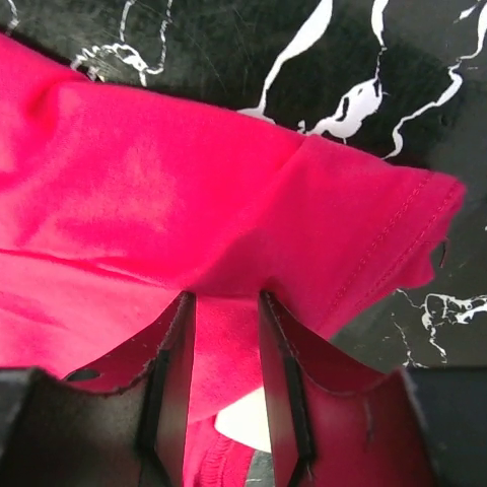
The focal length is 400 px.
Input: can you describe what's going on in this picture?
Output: a bright pinkish-red piece of clothing lies bunched up on a black surface with white marble-like veins. two gripper fingers reach in from the bottom edge, right over the cloth.
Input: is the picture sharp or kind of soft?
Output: a bit soft and grainy
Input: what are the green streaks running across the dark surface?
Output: the streaks are actually white, and they look like marble-style veins.
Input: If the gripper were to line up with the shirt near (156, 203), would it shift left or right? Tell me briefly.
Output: Confirmed: left.
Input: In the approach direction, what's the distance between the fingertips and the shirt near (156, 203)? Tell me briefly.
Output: Something like 0.8 inches.
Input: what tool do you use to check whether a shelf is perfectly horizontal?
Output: a spirit level
